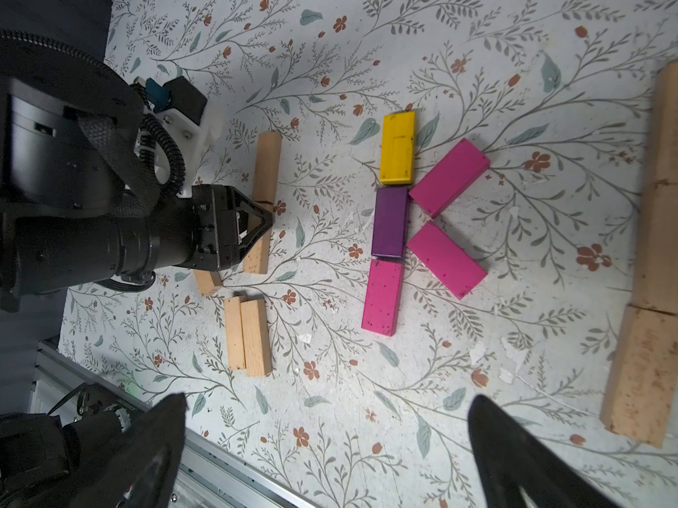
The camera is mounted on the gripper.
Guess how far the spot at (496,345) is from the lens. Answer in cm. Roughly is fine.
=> Around 23 cm
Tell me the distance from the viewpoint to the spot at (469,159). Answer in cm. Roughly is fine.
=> Around 24 cm
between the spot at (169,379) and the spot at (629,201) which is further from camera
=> The spot at (169,379)
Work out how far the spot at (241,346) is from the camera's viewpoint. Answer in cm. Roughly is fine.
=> Around 32 cm
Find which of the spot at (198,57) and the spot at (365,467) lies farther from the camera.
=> The spot at (198,57)
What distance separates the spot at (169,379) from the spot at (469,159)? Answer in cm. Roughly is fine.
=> Around 43 cm
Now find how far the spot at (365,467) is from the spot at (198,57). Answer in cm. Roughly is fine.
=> Around 53 cm
